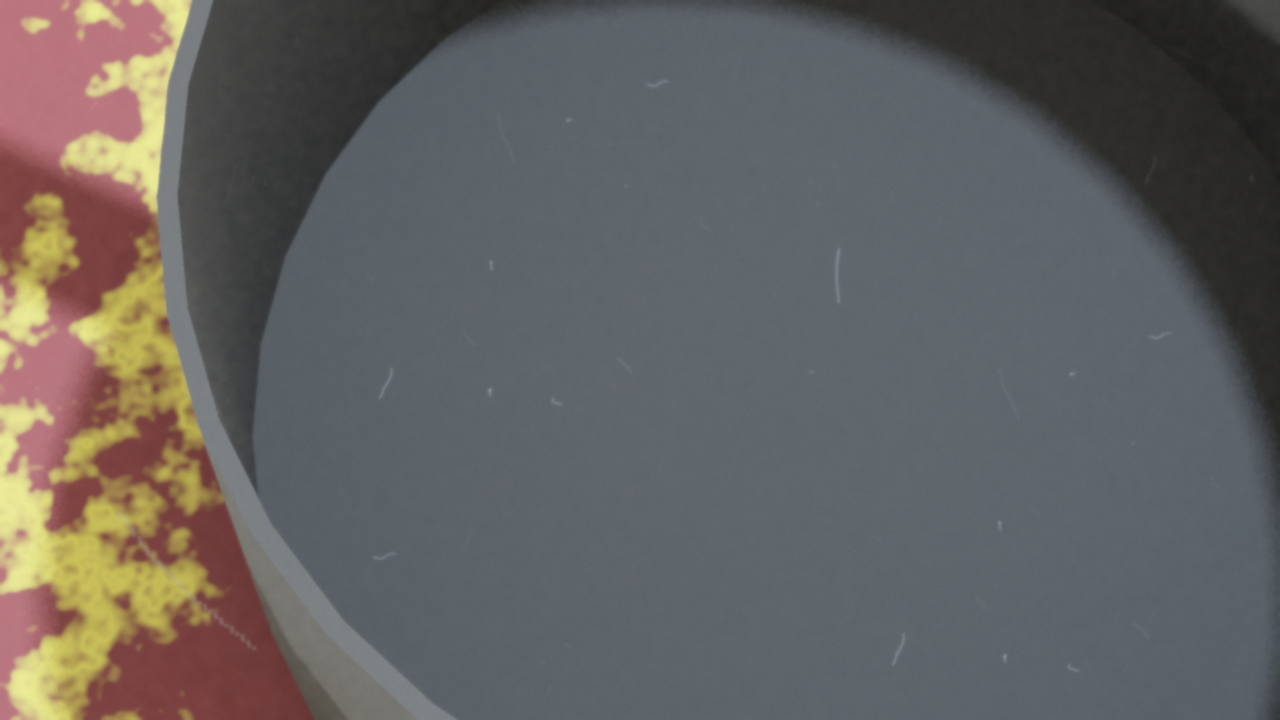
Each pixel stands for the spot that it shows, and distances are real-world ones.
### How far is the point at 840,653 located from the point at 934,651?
Around 1.6 cm.

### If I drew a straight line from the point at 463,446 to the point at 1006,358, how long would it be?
They're about 9.4 cm apart.

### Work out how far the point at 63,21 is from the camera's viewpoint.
Around 66.6 cm.

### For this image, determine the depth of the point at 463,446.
Roughly 63.8 cm.

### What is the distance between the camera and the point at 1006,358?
64.6 cm or so.

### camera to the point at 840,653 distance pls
Maybe 62.8 cm.

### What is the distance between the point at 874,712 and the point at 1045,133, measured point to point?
That's roughly 10.8 cm.

